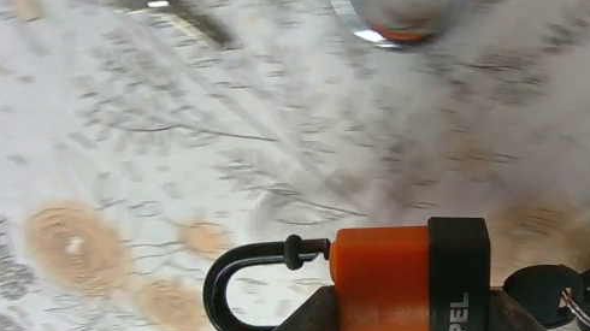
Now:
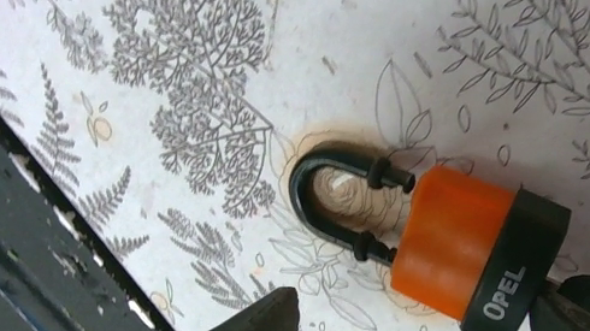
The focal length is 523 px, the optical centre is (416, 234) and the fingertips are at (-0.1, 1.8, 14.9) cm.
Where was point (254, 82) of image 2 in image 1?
out of view
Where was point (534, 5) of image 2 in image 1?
[129, 74]
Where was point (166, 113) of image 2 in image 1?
out of view
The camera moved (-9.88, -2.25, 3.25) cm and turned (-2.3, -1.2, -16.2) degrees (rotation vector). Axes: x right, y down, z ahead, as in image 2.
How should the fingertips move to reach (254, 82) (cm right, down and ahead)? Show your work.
Match in image 1: out of view, so can't triangulate
Depth by eye ≈ 16.0 cm
Right of the camera = (x - centre x) × depth / focal length = (254 - 416) × 16.0 / 523 = -5.0 cm
Down from the camera = (y - centre y) × depth / focal length = (82 - 234) × 16.0 / 523 = -4.7 cm
From the fingertips = (right, down, depth) - fingertips = (-5.0, -4.7, 16.0) - (-0.1, 1.8, 14.9) = (-4.9, -6.5, 1.1) cm
Would closing now pinch that exact spot? no
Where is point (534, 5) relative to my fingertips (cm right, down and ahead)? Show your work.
Match in image 1: (129, 74)
Lens distortion: small
Corrected for the turn = (129, 74) rotated by (2.3, 1.2, 16.2) degrees = (198, -20)
Shift in x = 198 - 534 = -336 px
Pixels from centre = 198 - 416 = -218 px
Depth = (focal length × move right - pixels from centre × move ahead) / shift = (523 × (-9.88) - (-218) × 3.25) / (-336) = (-5167.24 - (-708.5)) / (-336) = -4458.74 / (-336) = 13.3 cm
Right of the camera = (x - centre x) × depth / focal length = (534 - 416) × 13.3 / 523 = 3.0 cm
Down from the camera = (y - centre y) × depth / focal length = (5 - 234) × 13.3 / 523 = -5.8 cm
From the fingertips = (right, down, depth) - fingertips = (3.0, -5.8, 13.3) - (-0.1, 1.8, 14.9) = (3.1, -7.6, -1.6) cm
Would closing now pinch that exact spot? no
